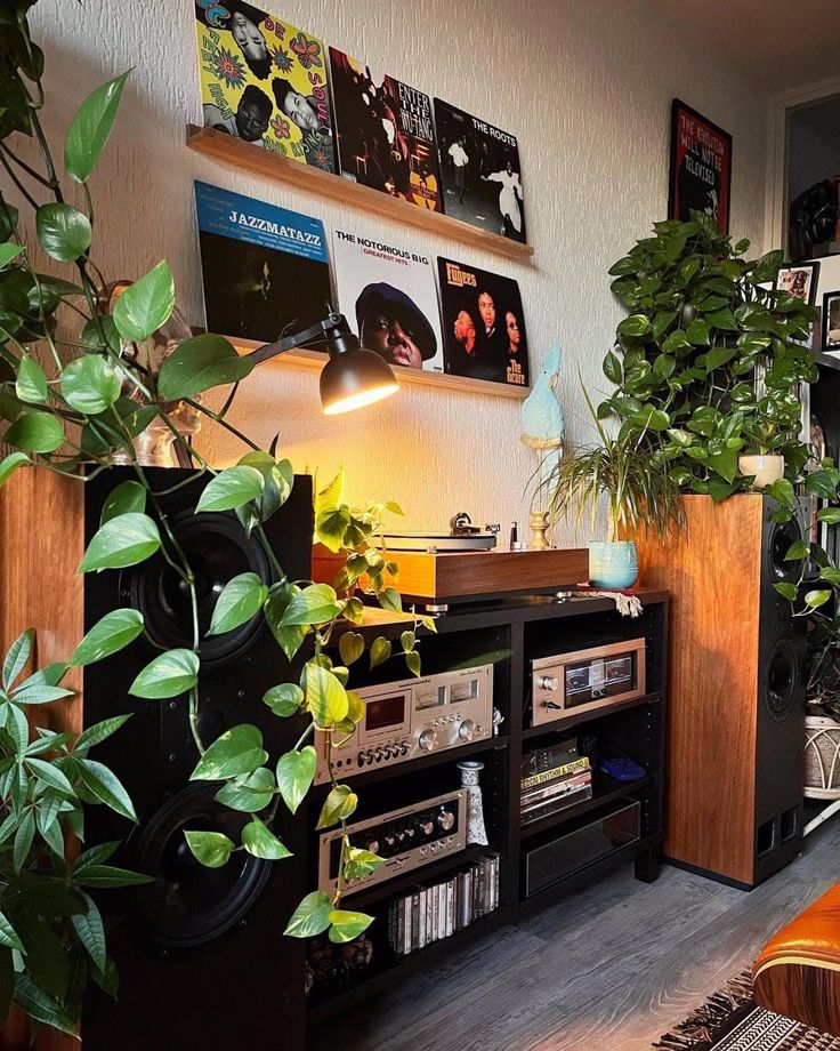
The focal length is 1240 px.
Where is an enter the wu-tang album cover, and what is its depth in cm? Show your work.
Pixel: (385, 133)
Endpoints: (331, 47), (431, 210)
Apparent size = √((431 - 331)² + (210 - 47)²) = 191 px
True size ≈ 42.7 cm
Distance from the camera = focal length × true size / apparent size = 1240 × 42.7 / 191 = 277.2 cm
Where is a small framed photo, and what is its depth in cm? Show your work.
Pixel: (699, 167)
Endpoints: (689, 106), (724, 232)
Apparent size = √((724 - 689)² + (232 - 106)²) = 131 px
True size ≈ 40.1 cm
Distance from the camera = focal length × true size / apparent size = 1240 × 40.1 / 131 = 379.6 cm
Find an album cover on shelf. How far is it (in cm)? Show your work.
Pixel: (259, 266)
Endpoints: (206, 183), (300, 330)
Apparent size = √((300 - 206)² + (330 - 183)²) = 174 px
True size ≈ 35.4 cm
Distance from the camera = focal length × true size / apparent size = 1240 × 35.4 / 174 = 252.3 cm
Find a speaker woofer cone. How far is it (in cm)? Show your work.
Pixel: (190, 881)
Endpoints: (188, 947), (200, 785)
Apparent size = √((200 - 188)² + (947 - 785)²) = 162 px
True size ≈ 24.8 cm
Distance from the camera = focal length × true size / apparent size = 1240 × 24.8 / 162 = 189.8 cm
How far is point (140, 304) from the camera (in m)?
1.628
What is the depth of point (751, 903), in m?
2.948
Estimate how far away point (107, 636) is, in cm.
164.7
